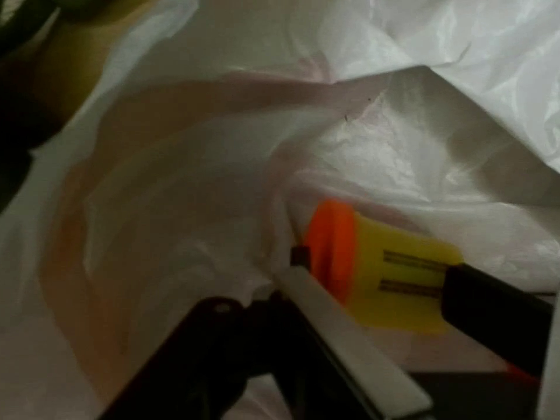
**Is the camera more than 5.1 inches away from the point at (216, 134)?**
yes

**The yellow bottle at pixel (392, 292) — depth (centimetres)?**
Depth: 14.5 centimetres.

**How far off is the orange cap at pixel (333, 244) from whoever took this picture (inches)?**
It's about 5.6 inches away.

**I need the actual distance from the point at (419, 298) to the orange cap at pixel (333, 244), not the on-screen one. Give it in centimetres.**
That's roughly 3.6 centimetres.

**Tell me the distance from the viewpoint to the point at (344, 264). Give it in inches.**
It's roughly 5.5 inches from the lens.

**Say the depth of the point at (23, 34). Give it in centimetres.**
Its depth is about 17.0 centimetres.

